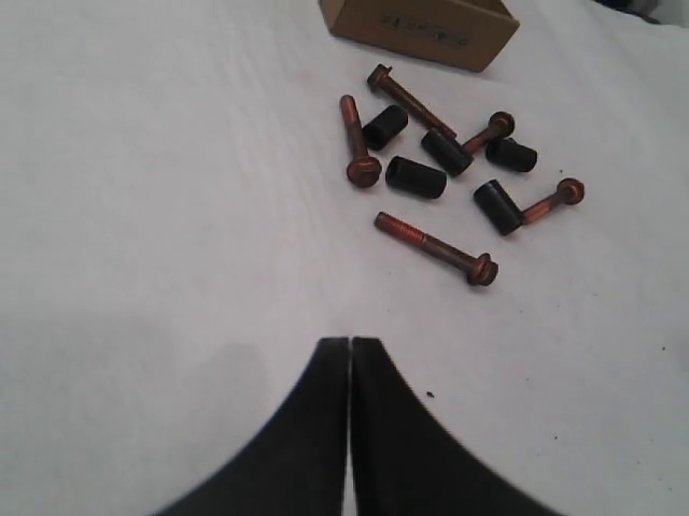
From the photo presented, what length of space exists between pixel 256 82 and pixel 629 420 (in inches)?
11.75

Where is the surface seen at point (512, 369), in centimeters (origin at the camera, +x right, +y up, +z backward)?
(8.8, -7.0, -28.0)

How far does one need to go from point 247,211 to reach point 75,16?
16.6 cm

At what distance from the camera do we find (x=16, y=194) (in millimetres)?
245

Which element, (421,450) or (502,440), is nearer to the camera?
(421,450)

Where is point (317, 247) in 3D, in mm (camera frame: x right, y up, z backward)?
(-15, -7, -284)

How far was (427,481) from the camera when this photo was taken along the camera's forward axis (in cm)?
6.6

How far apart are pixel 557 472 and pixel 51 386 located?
22.5 cm

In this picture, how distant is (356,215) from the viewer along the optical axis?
12.10 inches

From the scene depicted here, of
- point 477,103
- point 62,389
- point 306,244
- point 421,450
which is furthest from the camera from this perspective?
point 477,103

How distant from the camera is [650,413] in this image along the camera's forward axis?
30.7cm

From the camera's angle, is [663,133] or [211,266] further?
[663,133]

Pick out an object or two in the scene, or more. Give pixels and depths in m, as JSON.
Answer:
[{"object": "sleeve", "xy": [415, 175], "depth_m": 0.318}, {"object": "box", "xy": [419, 27], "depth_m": 0.393}]

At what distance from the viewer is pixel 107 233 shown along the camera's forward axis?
0.248 metres

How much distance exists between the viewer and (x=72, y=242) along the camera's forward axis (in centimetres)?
24.1

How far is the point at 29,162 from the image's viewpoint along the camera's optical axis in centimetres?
25.5

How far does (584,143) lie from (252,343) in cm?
34.2

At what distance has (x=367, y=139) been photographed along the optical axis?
1.097 feet
